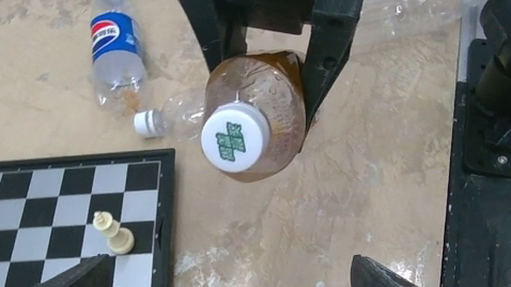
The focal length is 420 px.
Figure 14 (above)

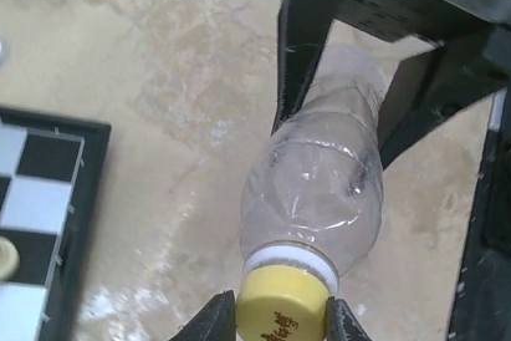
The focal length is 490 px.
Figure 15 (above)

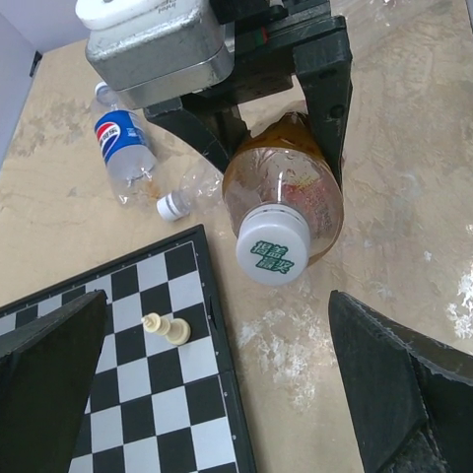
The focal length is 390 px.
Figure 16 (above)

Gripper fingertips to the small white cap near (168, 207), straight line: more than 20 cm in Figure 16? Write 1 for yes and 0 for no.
1
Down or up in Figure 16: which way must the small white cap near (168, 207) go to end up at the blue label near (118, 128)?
up
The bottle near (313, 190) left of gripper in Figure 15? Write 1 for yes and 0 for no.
0
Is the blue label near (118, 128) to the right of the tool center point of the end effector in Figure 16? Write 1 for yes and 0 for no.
0
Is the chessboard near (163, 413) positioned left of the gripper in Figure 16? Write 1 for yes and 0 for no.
1
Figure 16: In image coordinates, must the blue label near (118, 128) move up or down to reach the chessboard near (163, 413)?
down
